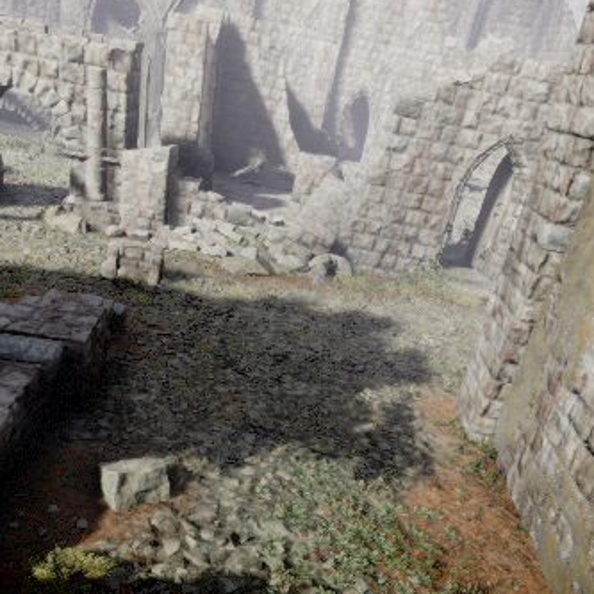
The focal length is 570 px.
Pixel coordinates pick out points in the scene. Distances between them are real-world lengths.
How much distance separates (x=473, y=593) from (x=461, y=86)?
13928 mm

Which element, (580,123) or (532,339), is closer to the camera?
(580,123)

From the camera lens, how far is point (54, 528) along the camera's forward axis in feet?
19.6

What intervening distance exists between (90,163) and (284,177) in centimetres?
1056

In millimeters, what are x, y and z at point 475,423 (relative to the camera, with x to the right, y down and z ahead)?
(2949, 2124, 9275)

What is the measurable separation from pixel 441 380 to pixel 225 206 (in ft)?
30.6

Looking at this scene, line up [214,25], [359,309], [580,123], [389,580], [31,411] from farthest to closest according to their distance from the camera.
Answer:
[214,25] > [359,309] > [580,123] > [31,411] > [389,580]

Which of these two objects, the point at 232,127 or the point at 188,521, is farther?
the point at 232,127

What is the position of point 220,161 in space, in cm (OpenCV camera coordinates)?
(-351, -594, 2728)

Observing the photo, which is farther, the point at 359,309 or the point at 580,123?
the point at 359,309

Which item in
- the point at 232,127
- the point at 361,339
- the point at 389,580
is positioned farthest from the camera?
the point at 232,127

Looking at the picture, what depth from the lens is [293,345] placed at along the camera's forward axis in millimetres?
11890

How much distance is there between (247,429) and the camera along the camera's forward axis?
337 inches

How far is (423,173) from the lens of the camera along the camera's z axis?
56.7ft

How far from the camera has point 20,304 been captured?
865cm

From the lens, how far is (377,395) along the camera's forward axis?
1034 cm

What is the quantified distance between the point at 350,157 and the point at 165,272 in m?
26.9

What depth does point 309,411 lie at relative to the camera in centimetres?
931

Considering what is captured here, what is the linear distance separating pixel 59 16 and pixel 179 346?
98.8ft

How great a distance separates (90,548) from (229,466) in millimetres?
2267

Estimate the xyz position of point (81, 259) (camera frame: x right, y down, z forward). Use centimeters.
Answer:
(-554, -87, 1488)

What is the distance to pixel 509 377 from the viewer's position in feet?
29.3

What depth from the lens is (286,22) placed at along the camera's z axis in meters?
34.6
